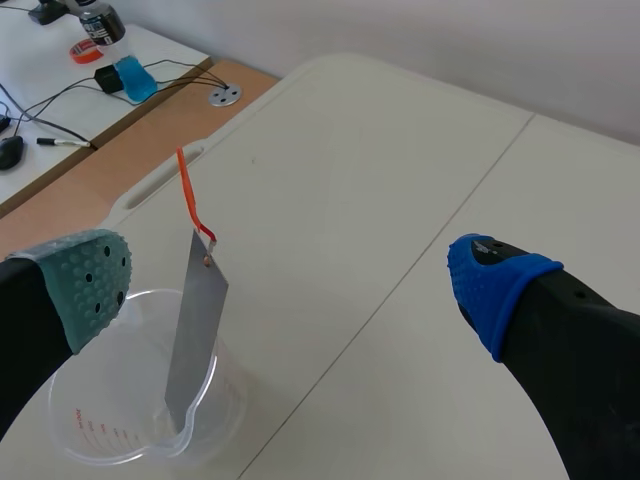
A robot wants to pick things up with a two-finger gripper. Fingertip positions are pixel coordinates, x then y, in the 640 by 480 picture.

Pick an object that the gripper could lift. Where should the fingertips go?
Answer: [[177, 194], [203, 184]]

